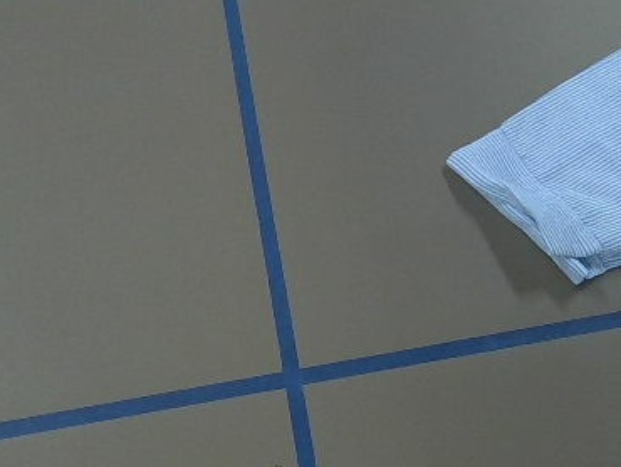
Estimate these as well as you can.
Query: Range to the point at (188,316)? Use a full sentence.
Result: The distance from the camera to the point at (188,316) is 467 millimetres.
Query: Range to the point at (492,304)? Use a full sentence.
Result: The distance from the camera to the point at (492,304) is 464 millimetres.
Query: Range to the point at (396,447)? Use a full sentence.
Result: The distance from the camera to the point at (396,447) is 431 millimetres.
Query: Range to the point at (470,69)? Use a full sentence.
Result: The distance from the camera to the point at (470,69) is 532 millimetres.
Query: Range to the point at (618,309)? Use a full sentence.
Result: The distance from the camera to the point at (618,309) is 460 millimetres.
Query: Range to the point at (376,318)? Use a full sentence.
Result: The distance from the camera to the point at (376,318) is 463 millimetres.
